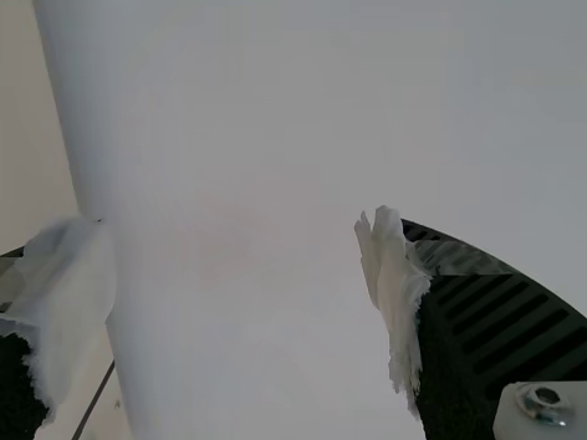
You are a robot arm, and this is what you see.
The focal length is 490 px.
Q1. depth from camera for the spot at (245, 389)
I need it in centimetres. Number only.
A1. 80.2

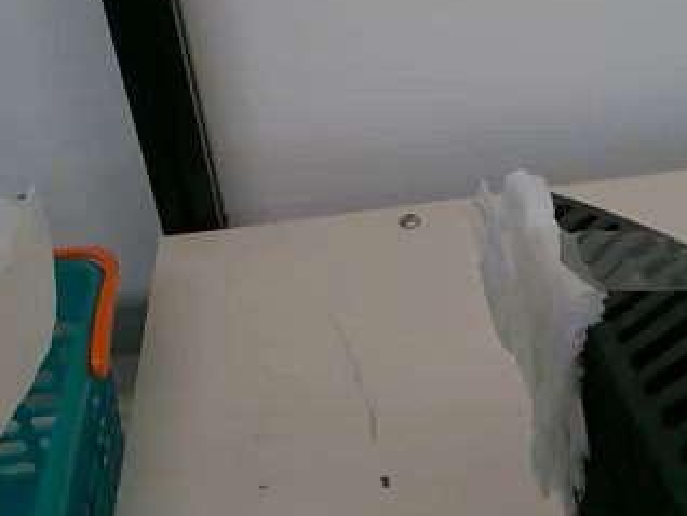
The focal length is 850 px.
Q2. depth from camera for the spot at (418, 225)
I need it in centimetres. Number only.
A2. 56.2

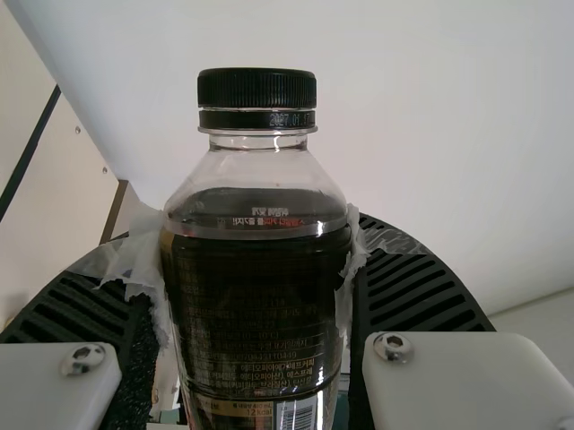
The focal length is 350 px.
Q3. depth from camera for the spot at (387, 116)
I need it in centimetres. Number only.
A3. 60.8

